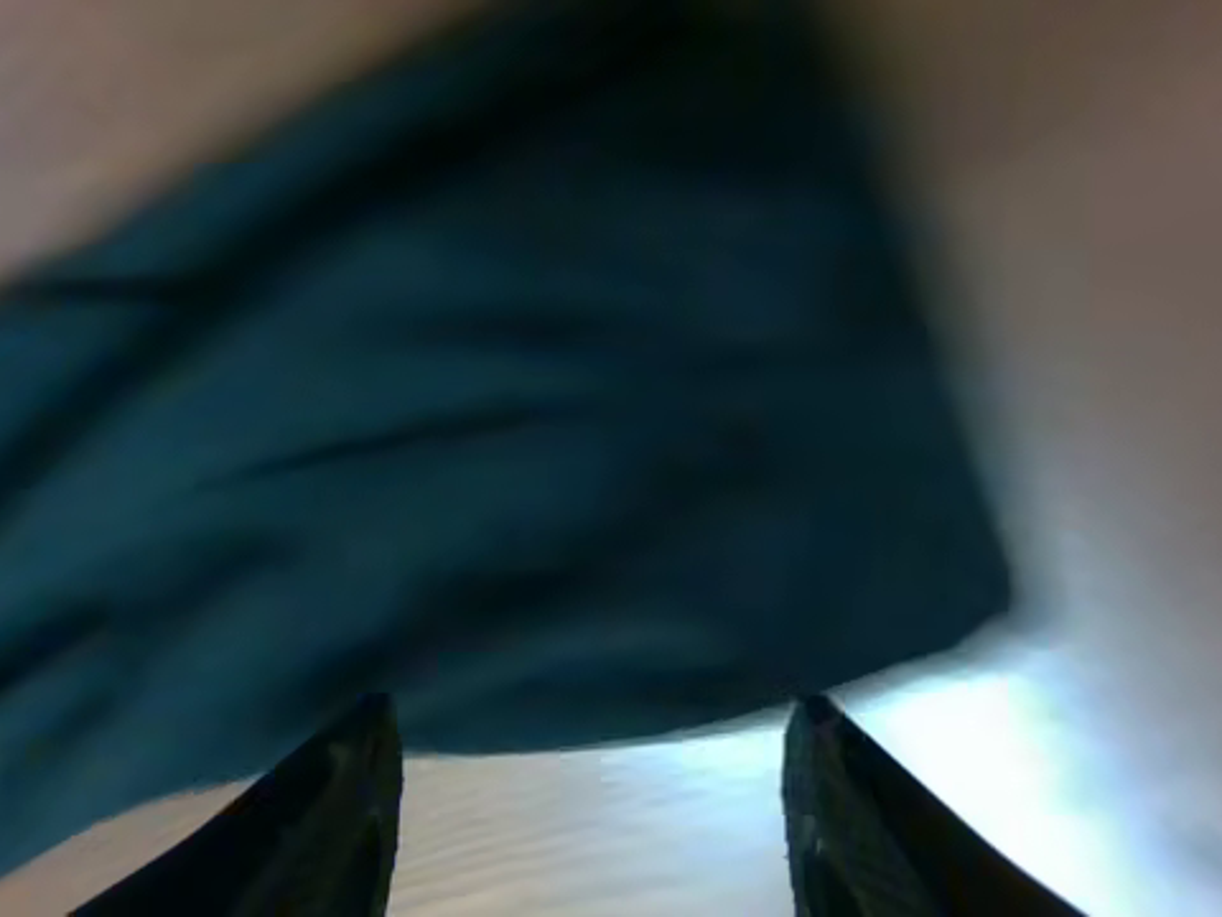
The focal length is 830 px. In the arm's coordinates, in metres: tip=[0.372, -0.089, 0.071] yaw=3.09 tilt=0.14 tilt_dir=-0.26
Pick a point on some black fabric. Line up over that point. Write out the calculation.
Black fabric: at (462, 424)
Going straight down, the gripper lands at: (651, 470)
Gap right in the picture ~ -0.040 m
Gap up in the picture ~ 0.008 m
Picture right, in the arm's axes = (cos(yaw), sin(yaw)) = (cos(3.09), sin(3.09)) = (-0.999, 0.052)
Picture up, in the arm's axes = (-sin(yaw), cos(yaw)) = (-0.052, -0.999)
Move = gap right * picture right + gap up * picture up = -0.040 * (-0.999, 0.052) + 0.008 * (-0.052, -0.999) = (0.040, -0.010) m
Target = tip + move = (0.372, -0.089) + (0.040, -0.010) = (0.412, -0.099) m
Distance to move = sqrt(0.040**2 + (-0.010)**2) = 0.041 m
Lined up already (within 0.02 m)? 0.041 >= 0.02, so no
